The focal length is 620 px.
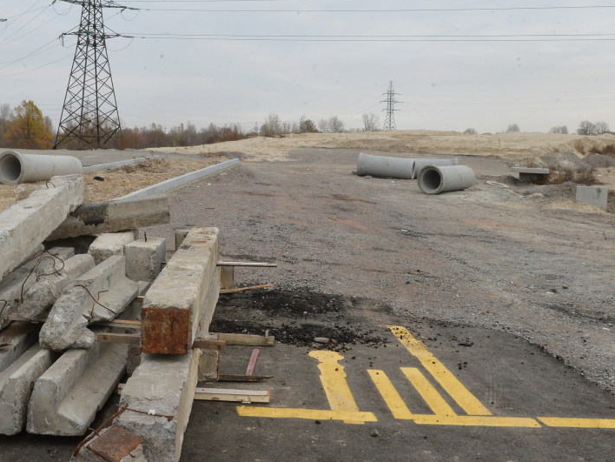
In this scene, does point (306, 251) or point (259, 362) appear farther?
point (306, 251)

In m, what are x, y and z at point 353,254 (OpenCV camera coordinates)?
(0.78, 0.40, 10.81)

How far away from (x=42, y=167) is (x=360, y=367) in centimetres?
1126

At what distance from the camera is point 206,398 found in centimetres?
479

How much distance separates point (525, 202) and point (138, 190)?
1211cm

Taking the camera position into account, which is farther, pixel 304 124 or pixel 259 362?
pixel 304 124

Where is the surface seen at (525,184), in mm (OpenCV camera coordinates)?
(8889, -1959, 26070)

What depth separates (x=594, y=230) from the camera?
15653mm

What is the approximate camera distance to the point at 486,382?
570cm

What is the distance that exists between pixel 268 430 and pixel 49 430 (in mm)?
1491

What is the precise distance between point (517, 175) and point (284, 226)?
18.2 meters

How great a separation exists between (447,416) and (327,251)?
6.02 meters

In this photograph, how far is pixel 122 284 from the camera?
5537 mm

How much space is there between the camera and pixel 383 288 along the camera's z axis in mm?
8733

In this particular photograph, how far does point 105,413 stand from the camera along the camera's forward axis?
451 cm

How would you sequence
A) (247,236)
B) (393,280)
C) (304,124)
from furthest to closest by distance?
(304,124), (247,236), (393,280)

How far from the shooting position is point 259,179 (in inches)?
855

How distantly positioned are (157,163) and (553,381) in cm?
1827

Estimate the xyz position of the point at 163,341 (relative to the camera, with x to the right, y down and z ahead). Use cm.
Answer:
(-95, 73, 405)

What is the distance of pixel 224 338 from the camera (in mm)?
5436

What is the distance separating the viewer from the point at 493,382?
5.72 metres

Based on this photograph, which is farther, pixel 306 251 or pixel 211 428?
pixel 306 251

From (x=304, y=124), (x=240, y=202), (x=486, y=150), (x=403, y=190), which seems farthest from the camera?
(x=304, y=124)
